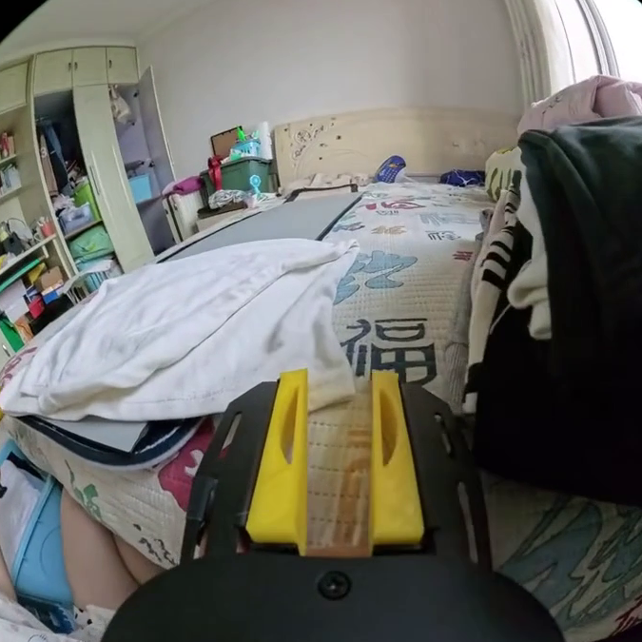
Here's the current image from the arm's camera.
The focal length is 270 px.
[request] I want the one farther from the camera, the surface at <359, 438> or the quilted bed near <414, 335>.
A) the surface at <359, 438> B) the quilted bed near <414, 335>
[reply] B) the quilted bed near <414, 335>
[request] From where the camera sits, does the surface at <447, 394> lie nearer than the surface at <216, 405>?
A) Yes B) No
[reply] A) Yes
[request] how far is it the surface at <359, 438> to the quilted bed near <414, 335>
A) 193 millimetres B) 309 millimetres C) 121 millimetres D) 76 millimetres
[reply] A) 193 millimetres
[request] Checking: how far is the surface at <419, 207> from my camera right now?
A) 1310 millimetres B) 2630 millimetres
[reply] A) 1310 millimetres
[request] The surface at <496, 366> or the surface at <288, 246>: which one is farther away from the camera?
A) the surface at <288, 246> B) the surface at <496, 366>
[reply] A) the surface at <288, 246>
